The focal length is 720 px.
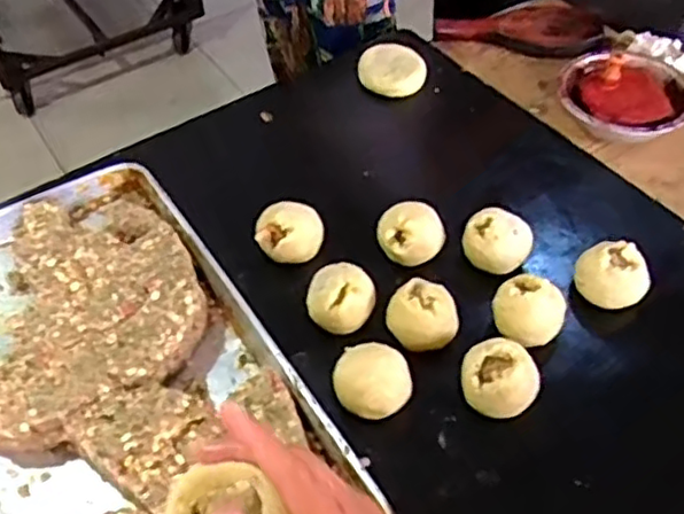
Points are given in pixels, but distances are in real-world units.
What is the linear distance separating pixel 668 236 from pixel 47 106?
1.95 metres

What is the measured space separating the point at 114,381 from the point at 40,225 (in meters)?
0.25

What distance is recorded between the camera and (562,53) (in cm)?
116.3

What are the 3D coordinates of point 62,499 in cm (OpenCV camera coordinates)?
(-27.4, 23.8, 70.9)

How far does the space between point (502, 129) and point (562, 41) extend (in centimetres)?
25.7

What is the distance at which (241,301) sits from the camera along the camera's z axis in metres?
0.81

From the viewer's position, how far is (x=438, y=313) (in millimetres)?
775

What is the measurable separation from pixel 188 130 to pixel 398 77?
357 millimetres

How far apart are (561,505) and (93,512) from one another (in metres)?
0.45

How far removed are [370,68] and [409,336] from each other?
0.48 metres

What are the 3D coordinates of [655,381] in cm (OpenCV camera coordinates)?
(33.5, 13.3, 77.1)

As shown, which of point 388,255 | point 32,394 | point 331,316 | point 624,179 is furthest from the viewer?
point 624,179

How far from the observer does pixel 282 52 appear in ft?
5.14

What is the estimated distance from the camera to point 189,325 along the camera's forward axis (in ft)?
2.56

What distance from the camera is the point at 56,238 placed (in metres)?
0.85

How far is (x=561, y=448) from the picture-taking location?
2.381 ft

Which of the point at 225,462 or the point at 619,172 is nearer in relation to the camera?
the point at 225,462

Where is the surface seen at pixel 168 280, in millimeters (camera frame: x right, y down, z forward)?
(-194, 26, 806)

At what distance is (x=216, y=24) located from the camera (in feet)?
7.64

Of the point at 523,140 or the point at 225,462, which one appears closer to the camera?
the point at 225,462

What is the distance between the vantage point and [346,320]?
0.78m

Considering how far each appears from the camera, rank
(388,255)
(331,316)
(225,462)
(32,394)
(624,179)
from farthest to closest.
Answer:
(624,179)
(388,255)
(331,316)
(32,394)
(225,462)

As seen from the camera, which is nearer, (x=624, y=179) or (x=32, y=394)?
(x=32, y=394)
